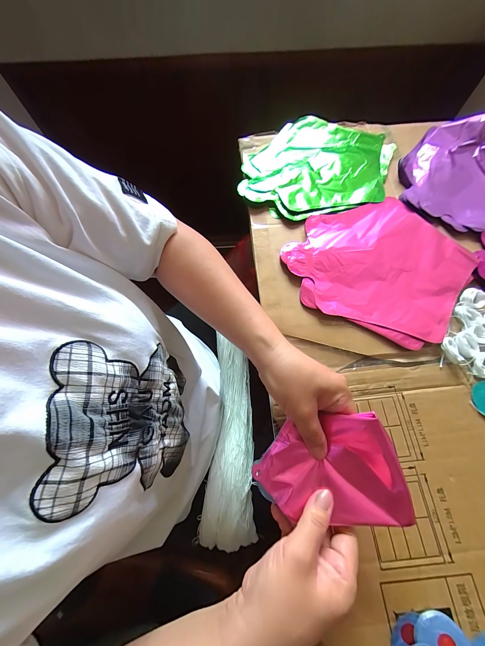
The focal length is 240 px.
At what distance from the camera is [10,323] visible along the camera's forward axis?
0.489ft

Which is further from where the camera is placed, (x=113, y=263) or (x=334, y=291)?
(x=334, y=291)

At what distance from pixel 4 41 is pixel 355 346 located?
1274mm

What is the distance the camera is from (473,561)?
0.788 feet

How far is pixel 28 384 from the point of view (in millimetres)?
148

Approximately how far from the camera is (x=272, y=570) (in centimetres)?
18.4

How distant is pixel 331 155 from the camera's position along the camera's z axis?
45.8 cm

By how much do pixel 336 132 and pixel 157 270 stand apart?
46.1 cm

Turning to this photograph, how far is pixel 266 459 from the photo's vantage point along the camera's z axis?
0.252m

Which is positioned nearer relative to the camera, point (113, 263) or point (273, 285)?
point (113, 263)

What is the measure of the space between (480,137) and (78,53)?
100.9 cm

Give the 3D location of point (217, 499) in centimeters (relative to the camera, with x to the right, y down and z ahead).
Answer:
(-4.2, 29.7, 40.7)

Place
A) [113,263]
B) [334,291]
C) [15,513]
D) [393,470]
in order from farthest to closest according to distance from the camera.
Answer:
[334,291], [113,263], [393,470], [15,513]

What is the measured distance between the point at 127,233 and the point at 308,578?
1.061ft

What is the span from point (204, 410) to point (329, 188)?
16.97 inches

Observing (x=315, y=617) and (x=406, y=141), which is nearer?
(x=315, y=617)

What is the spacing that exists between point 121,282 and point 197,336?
0.774ft

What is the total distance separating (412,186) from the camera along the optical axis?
42.3cm

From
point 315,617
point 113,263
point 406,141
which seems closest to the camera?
point 315,617

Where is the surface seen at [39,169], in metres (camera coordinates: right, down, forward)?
(-0.145, -0.110, 0.172)

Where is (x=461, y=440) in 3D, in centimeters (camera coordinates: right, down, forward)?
(25.1, 13.5, 27.7)

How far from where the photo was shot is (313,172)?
428 millimetres

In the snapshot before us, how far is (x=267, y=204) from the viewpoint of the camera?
1.341ft
